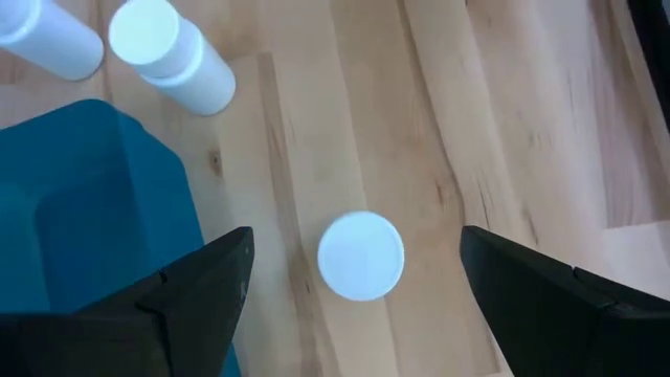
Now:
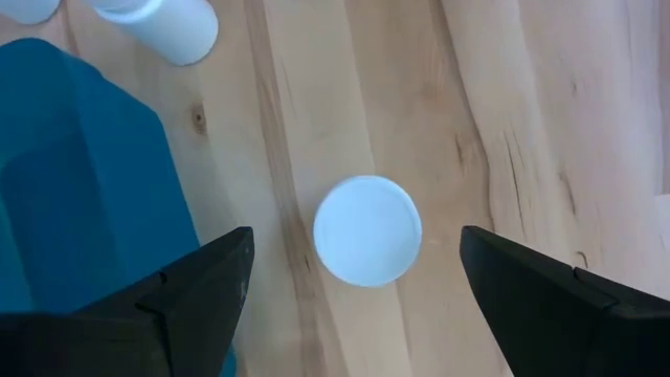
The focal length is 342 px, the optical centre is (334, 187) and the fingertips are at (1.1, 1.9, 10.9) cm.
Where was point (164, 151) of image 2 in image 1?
[185, 189]
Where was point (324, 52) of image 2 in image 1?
[324, 106]
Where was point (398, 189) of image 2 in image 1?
[386, 223]
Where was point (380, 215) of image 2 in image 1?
[372, 243]
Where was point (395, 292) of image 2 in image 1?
[385, 313]
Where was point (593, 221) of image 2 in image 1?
[552, 250]
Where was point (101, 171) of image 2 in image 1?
[143, 206]
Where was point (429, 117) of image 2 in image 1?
[413, 162]
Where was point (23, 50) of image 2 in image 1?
[85, 108]
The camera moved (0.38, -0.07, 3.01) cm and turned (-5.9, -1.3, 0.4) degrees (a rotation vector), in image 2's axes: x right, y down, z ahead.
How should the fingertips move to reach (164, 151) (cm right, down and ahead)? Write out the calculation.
In image 1: (185, 189)
Lens distortion: small
With the camera's turn undone = (185, 189) rotated by (5.9, 1.3, -0.4) degrees = (193, 155)
Parallax in x = 193 - 164 = 29 px
Pixels from centre = 193 - 334 = -141 px
Depth = (focal length · move right - pixels from centre · move ahead) / parallax = (342 · 0.38 - (-141) · 3.01) / 29 = (129.96 - (-424.41)) / 29 = 554.37 / 29 = 19.1 cm
Right of the camera = (x - centre x) · depth / focal length = (164 - 334) · 19.1 / 342 = -9.5 cm
Down from the camera = (y - centre y) · depth / focal length = (151 - 187) · 19.1 / 342 = -2.0 cm
Offset = (right, down, depth) - fingertips = (-9.5, -2.0, 19.1) - (1.1, 1.9, 10.9) = (-10.6, -3.9, 8.2) cm
Would closing now pinch that exact spot? no
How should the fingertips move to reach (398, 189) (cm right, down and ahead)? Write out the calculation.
In image 1: (386, 223)
Lens distortion: small
With the camera's turn undone = (386, 223) rotated by (5.9, 1.3, -0.4) degrees = (394, 187)
Parallax in x = 394 - 398 = -4 px, too small to triangulate
Depth by eye ≈ 11.1 cm
Right of the camera = (x - centre x) · depth / focal length = (398 - 334) · 11.1 / 342 = 2.1 cm
Down from the camera = (y - centre y) · depth / focal length = (189 - 187) · 11.1 / 342 = 0.1 cm
Offset = (right, down, depth) - fingertips = (2.1, 0.1, 11.1) - (1.1, 1.9, 10.9) = (1.0, -1.8, 0.2) cm
Would closing now pinch that exact spot? maybe
